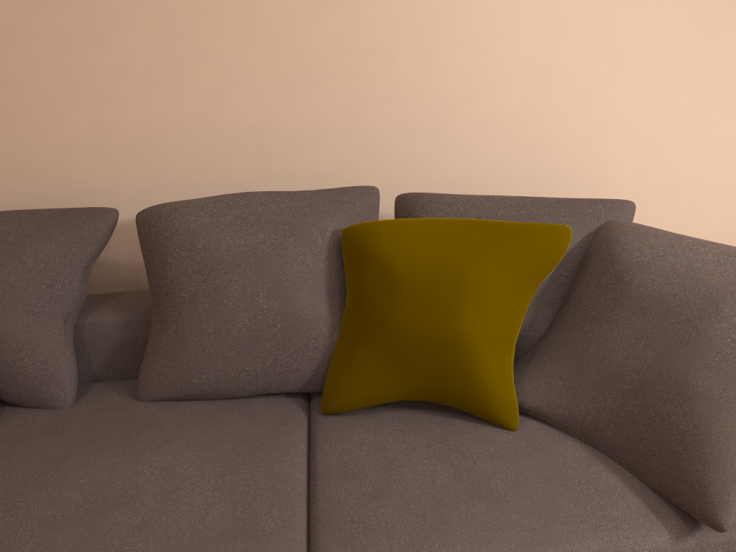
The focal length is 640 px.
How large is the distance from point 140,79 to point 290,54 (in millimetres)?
540

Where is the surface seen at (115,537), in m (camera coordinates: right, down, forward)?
(-0.53, 0.55, 1.33)

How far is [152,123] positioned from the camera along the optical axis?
2.31 m

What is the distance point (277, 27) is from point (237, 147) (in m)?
0.45

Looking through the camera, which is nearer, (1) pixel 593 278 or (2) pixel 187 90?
(1) pixel 593 278

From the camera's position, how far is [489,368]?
160cm

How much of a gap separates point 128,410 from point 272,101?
1184 mm

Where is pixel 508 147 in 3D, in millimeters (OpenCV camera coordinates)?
(541, -494, 2455)

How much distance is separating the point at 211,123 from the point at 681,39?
1.77 m

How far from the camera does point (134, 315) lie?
207 cm

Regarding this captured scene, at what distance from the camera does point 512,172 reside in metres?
2.49

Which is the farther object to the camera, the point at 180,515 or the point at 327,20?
the point at 327,20

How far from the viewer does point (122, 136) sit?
91.4 inches

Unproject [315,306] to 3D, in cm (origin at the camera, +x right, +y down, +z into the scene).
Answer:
(-15, 9, 183)

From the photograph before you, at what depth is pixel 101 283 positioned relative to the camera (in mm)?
2485

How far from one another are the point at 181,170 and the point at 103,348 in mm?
716

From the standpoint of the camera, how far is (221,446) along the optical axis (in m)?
1.63

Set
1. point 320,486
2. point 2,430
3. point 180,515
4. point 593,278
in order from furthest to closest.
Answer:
point 2,430 → point 593,278 → point 320,486 → point 180,515

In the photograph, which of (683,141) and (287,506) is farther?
(683,141)

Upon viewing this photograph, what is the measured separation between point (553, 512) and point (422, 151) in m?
1.47

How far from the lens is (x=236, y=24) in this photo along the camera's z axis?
7.34ft

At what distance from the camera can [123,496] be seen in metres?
1.44

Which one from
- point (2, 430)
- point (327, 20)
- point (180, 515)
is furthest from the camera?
point (327, 20)
